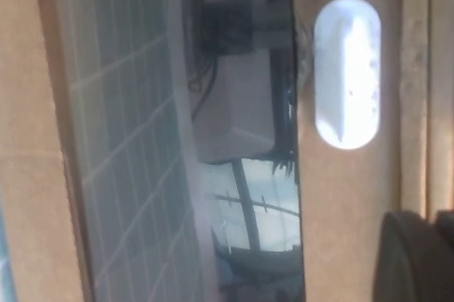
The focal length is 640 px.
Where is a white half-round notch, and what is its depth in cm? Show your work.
Pixel: (347, 32)
Edge pixels: (315, 73), (380, 73)
Size in the image = 380 - 315 = 65 px
True size ≈ 1.6 cm
Depth = focal length · true size / size in the image = 640 · 1.6 / 65 = 15.8 cm
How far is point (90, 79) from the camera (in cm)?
20.1
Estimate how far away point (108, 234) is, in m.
0.21
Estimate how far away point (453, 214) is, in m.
0.11
